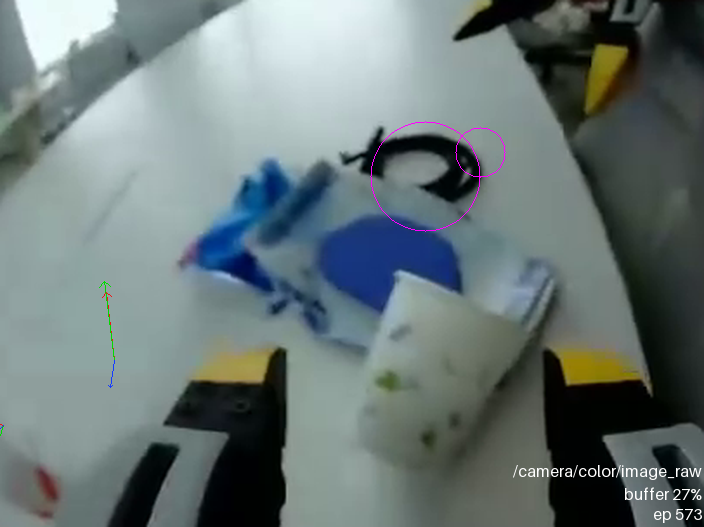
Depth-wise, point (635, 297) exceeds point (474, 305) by 0.073 m.
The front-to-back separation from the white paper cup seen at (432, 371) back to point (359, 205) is 0.143 m.
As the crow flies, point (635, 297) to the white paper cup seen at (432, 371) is 0.188 m.
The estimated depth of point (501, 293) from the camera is 0.220 m.
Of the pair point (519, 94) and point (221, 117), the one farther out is point (221, 117).
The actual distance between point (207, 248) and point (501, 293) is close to 0.229 m.
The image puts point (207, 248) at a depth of 0.293 m.
